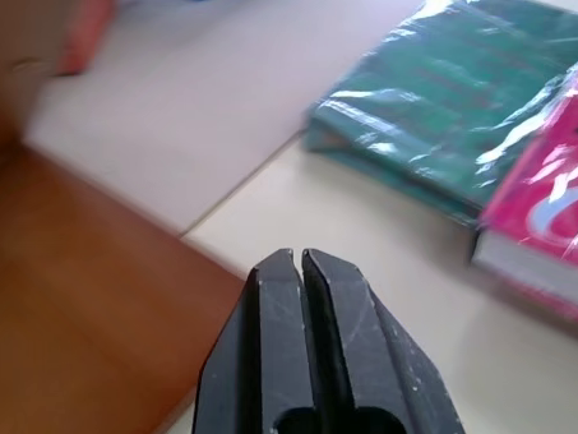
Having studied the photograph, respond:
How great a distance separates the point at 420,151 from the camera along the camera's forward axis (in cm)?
25.7

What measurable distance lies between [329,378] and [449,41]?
294 millimetres

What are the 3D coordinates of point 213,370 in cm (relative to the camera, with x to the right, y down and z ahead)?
(-1.0, 2.1, 6.6)

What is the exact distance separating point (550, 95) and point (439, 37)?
0.255 feet

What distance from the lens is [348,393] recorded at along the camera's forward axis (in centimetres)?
6.3

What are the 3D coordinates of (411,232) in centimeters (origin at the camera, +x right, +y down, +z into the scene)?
(5.9, 0.8, 24.8)

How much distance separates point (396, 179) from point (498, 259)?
0.231ft

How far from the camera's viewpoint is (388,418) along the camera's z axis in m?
0.06

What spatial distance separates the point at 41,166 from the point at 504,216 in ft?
0.80

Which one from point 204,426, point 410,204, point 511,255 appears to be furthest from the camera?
point 410,204

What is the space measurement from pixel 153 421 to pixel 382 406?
0.493ft

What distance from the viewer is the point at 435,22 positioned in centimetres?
32.9

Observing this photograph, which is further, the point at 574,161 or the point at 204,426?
the point at 574,161

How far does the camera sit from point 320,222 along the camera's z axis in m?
0.26

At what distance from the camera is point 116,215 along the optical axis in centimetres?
25.8

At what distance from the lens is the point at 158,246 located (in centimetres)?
24.2

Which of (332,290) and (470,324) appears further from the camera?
(470,324)

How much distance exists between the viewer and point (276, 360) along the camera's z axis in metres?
0.07

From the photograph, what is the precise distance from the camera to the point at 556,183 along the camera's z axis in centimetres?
20.6

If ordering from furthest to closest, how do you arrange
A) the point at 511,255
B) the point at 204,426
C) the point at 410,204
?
the point at 410,204
the point at 511,255
the point at 204,426

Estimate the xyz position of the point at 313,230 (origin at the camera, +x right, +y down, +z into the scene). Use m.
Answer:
(0.012, 0.007, 0.253)

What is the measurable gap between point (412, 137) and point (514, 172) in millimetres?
63
